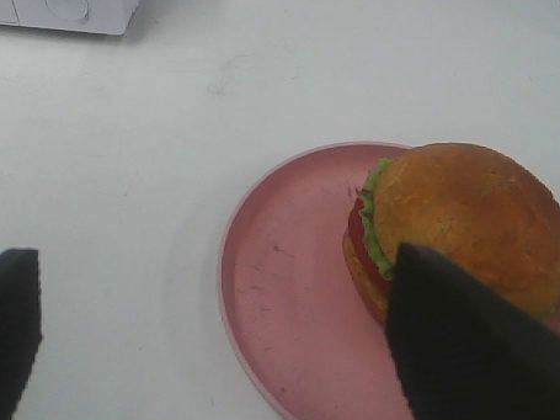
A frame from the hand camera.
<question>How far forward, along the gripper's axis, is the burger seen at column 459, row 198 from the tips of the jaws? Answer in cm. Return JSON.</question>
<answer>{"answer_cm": 17.7}</answer>
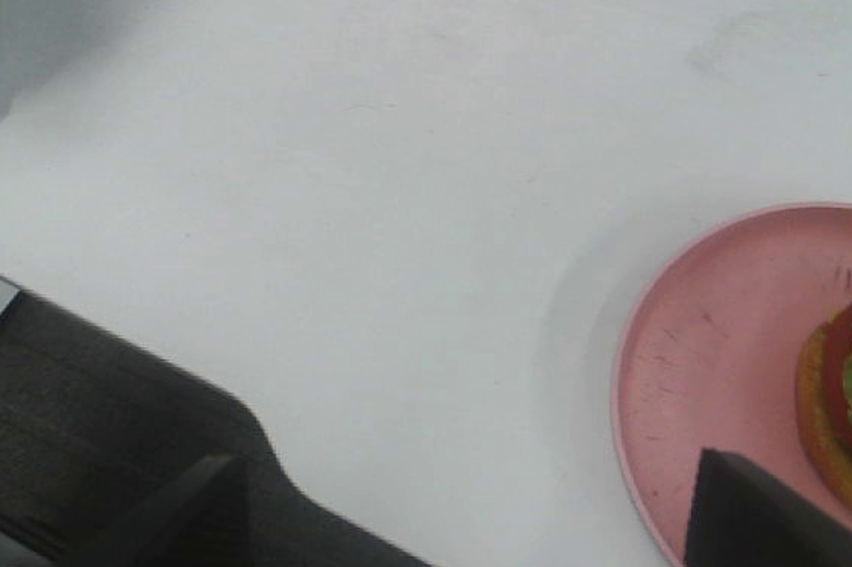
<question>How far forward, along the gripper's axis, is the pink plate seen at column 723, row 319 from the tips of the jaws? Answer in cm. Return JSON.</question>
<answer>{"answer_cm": 23.2}</answer>
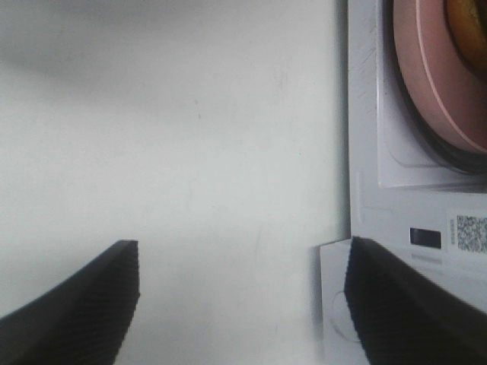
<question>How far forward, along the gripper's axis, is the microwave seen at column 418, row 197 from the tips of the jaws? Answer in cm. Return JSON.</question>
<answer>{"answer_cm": 10.9}</answer>
